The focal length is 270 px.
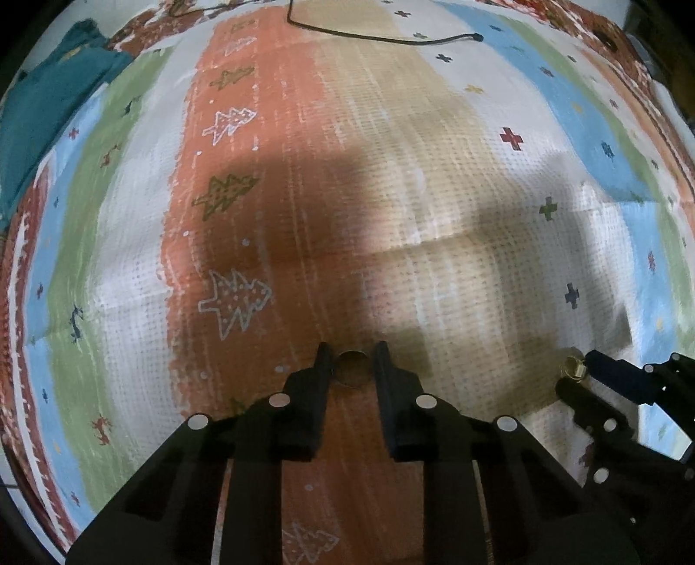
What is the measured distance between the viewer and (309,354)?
0.385 feet

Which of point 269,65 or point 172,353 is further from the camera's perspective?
point 269,65

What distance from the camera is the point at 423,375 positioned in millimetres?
115

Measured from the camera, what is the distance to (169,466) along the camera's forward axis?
46 mm

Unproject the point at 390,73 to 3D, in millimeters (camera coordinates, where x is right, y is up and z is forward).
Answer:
(30, 163, 155)

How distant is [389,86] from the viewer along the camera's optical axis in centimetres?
15.1

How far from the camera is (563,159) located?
136 mm

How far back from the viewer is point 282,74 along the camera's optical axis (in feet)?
0.511

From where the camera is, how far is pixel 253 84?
6.08 inches

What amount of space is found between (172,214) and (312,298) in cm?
10.2

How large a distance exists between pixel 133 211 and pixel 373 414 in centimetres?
19.2

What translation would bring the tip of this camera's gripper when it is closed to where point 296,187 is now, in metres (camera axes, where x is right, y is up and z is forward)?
(-0.029, 0.087, 0.002)

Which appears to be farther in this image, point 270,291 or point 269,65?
point 269,65

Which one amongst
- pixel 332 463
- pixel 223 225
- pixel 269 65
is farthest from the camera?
pixel 269 65

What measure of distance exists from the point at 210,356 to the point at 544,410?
179mm

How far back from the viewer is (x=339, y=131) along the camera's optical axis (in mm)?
142

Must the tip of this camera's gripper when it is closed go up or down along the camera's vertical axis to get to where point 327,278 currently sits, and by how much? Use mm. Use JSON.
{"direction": "up", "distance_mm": 39}

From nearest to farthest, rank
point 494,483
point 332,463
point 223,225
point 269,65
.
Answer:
point 494,483 → point 332,463 → point 223,225 → point 269,65

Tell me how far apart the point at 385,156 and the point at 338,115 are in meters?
0.046

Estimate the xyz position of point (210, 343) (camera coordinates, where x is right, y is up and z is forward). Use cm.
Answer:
(-7.0, -2.8, 11.6)

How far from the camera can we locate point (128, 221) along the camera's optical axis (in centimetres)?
12.9

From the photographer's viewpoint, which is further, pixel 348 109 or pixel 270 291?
pixel 348 109

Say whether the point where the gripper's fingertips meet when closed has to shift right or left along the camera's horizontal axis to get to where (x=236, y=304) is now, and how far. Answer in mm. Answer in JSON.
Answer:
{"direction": "left", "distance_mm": 56}

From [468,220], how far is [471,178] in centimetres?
2.7

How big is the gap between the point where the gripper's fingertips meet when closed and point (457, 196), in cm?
10.1

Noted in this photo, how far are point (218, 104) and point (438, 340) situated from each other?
221mm

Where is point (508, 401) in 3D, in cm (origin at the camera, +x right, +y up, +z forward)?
(8.0, -5.8, 11.0)
